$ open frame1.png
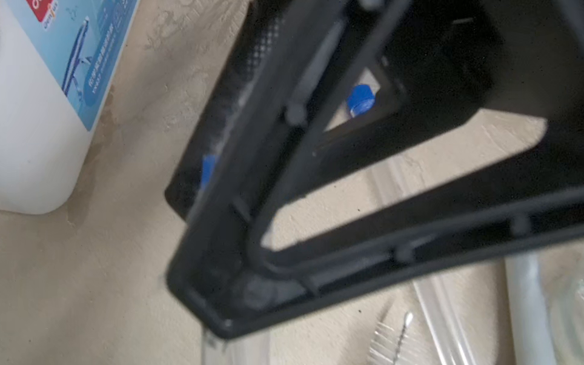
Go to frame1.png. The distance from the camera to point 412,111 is eleven centimetres.
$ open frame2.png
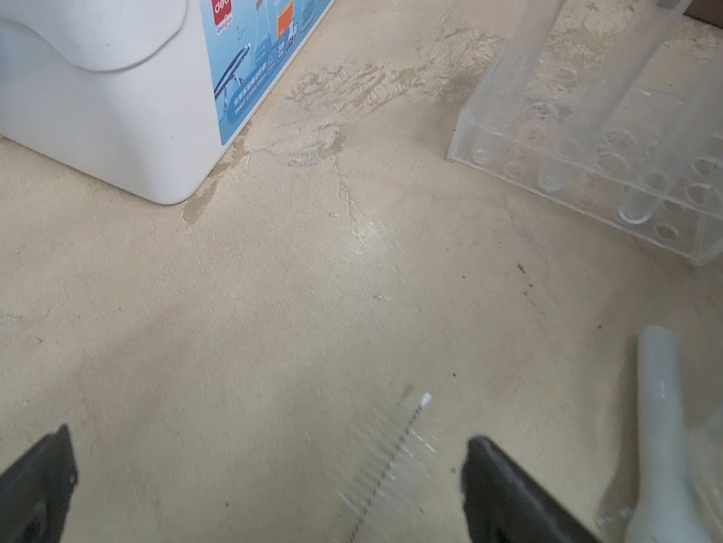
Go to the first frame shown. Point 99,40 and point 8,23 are eight centimetres apart.
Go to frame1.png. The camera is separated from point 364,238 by six centimetres.
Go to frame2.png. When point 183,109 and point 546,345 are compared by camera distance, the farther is point 546,345.
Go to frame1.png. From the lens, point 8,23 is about fourteen centimetres away.
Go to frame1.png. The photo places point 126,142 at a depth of twenty-four centimetres.
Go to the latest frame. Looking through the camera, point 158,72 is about sixteen centimetres away.
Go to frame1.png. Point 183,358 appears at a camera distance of twenty centimetres.
